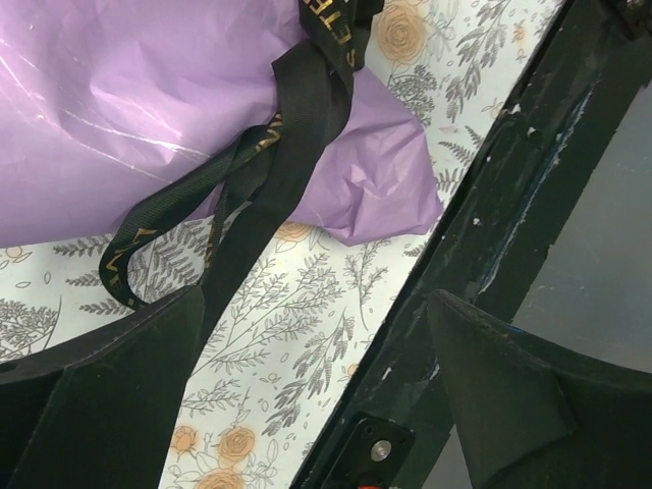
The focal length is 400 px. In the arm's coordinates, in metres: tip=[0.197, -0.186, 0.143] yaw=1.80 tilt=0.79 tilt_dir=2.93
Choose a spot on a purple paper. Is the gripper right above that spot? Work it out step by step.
Purple paper: pixel (123, 92)
Where the gripper would land: (244, 245)
Gap right in the picture ≈ -0.061 m
Gap up in the picture ≈ 0.074 m
Picture right, in the arm's axes = (cos(yaw), sin(yaw)) = (cos(1.80), sin(1.80)) = (-0.227, 0.974)
Picture up, in the arm's axes = (-sin(yaw), cos(yaw)) = (-0.974, -0.227)
Move = gap right · picture right + gap up · picture up = -0.061 · (-0.227, 0.974) + 0.074 · (-0.974, -0.227) = (-0.058, -0.076) m
Goal = tip + move = (0.197, -0.186) + (-0.058, -0.076) = (0.139, -0.262) m
Distance to move = √((-0.058)² + (-0.076)²) = 0.096 m
Lined up (within 0.02 m)? 0.096 ≥ 0.02, so no
